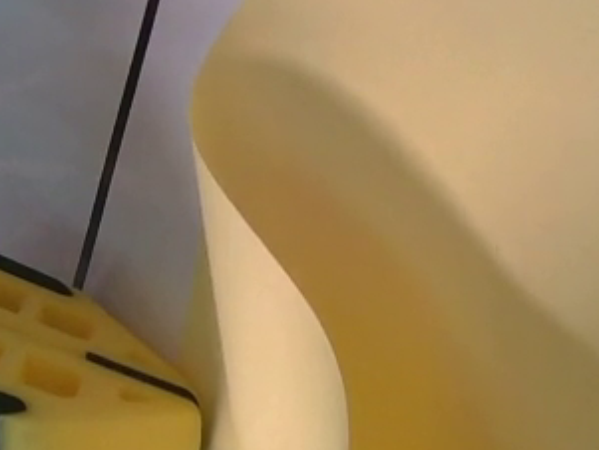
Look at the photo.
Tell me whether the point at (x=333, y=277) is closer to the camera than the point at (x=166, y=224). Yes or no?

Yes.

